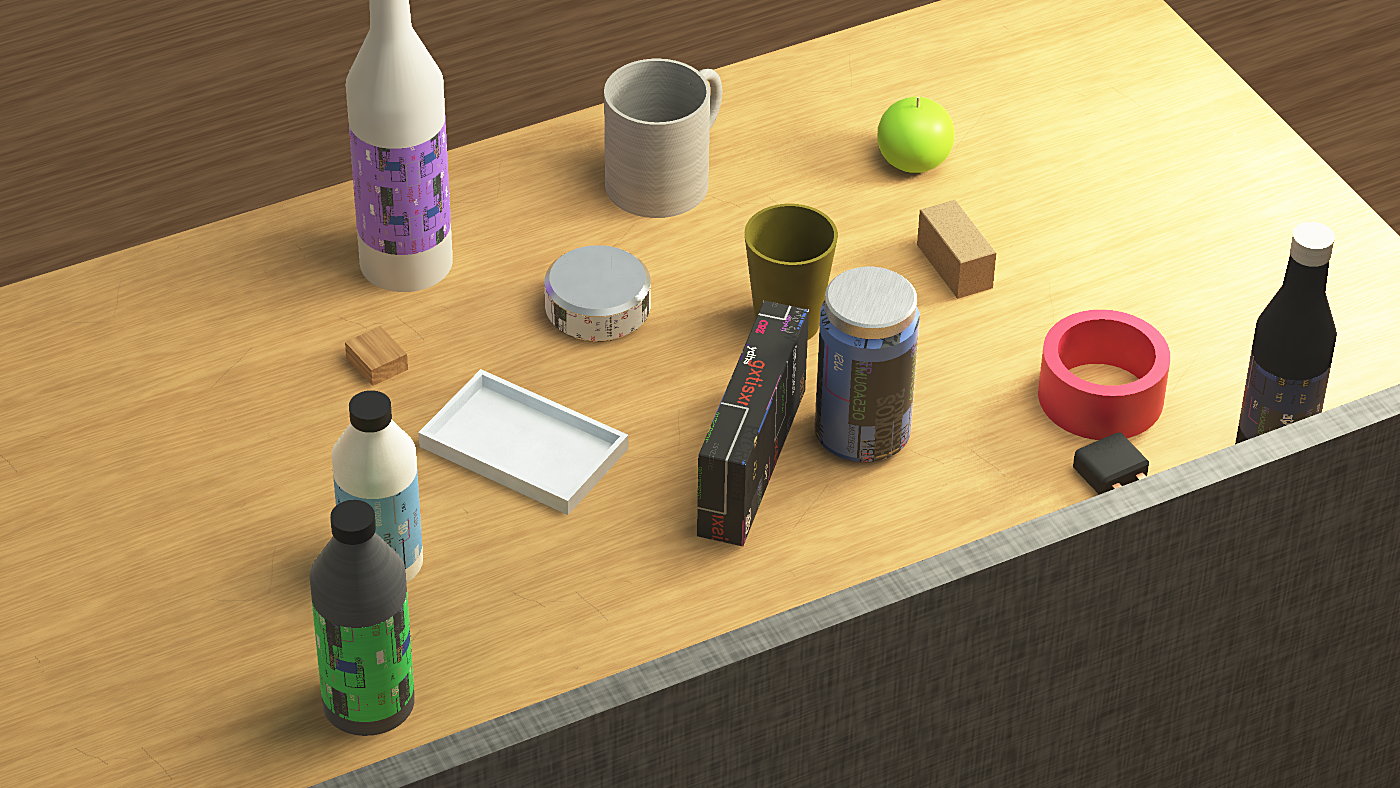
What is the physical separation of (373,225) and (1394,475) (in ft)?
3.351

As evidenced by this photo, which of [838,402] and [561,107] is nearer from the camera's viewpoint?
[838,402]

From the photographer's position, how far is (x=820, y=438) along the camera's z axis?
2542mm

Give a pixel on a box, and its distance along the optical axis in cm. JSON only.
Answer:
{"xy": [752, 423], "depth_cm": 244.3}

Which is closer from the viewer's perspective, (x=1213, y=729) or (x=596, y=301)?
(x=1213, y=729)

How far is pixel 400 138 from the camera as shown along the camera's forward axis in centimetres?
256.4

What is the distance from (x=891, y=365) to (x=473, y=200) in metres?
0.465

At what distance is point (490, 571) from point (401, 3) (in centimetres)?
43.8

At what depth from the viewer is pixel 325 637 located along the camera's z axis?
7.465 feet

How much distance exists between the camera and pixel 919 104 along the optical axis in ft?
9.047

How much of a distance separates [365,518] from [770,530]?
38.1cm

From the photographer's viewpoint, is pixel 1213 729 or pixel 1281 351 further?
pixel 1281 351

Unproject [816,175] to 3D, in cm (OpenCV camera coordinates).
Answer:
(9.8, -18.5, 278.7)

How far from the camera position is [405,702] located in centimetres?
233.3

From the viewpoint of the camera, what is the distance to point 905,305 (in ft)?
8.051

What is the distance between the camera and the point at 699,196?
275.3 centimetres

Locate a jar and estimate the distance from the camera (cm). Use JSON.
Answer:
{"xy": [866, 364], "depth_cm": 246.0}

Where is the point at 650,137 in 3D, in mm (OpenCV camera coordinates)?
(-40, -209, 2685)

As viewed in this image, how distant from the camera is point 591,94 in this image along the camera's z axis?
13.792 ft
